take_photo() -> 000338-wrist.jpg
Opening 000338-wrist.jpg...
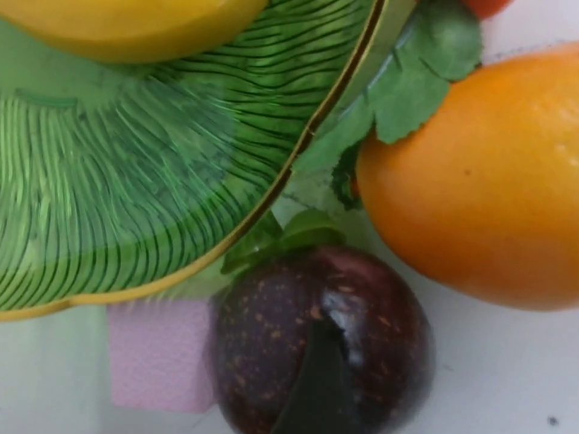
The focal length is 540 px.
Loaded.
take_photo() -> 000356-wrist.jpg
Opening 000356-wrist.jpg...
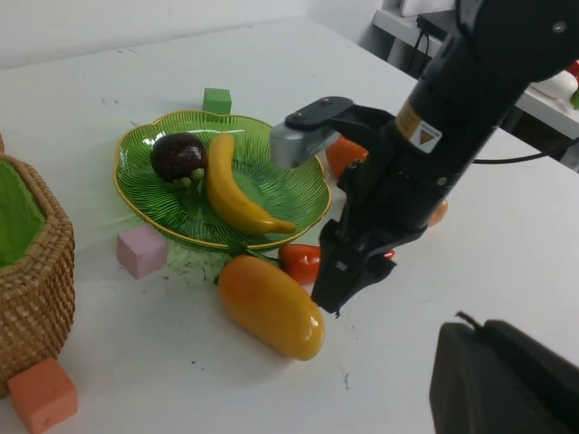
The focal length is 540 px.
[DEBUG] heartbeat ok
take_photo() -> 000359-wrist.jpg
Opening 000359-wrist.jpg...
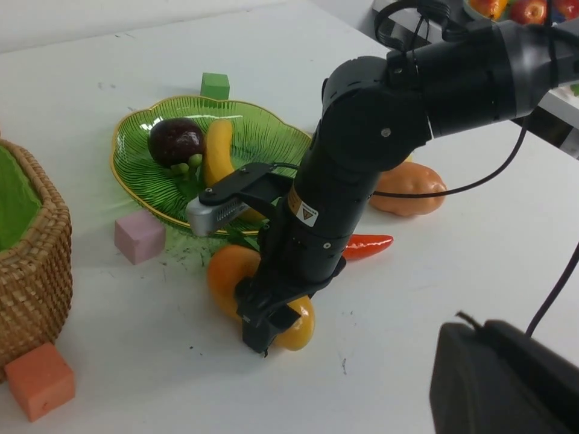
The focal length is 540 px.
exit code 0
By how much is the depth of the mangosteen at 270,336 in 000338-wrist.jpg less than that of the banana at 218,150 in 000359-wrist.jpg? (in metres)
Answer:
0.470m.
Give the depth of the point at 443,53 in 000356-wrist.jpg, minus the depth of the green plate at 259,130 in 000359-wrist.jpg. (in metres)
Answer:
-0.360m.
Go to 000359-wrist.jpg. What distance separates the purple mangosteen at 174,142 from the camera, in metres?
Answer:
0.579m.
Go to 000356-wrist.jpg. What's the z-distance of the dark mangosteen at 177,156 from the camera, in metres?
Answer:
0.583m.
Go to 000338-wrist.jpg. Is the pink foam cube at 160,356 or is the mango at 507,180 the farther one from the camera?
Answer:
The pink foam cube.
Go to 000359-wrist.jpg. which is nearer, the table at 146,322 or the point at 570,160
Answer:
The table at 146,322.
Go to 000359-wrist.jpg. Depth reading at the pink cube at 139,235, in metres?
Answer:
0.496m.
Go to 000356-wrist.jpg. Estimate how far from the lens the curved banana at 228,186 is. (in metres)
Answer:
0.575m.
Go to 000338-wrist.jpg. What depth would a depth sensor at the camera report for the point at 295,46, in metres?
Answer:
0.172m.
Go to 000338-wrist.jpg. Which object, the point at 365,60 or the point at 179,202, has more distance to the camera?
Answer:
The point at 179,202.
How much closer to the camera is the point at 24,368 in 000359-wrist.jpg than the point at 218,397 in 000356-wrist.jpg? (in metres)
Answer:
0.073m.
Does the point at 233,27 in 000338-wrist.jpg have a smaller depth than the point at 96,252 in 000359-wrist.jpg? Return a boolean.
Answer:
True
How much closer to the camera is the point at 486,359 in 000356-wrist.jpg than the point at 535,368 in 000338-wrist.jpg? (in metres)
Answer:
0.078m.
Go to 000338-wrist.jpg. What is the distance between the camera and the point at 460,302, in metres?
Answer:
0.179m.
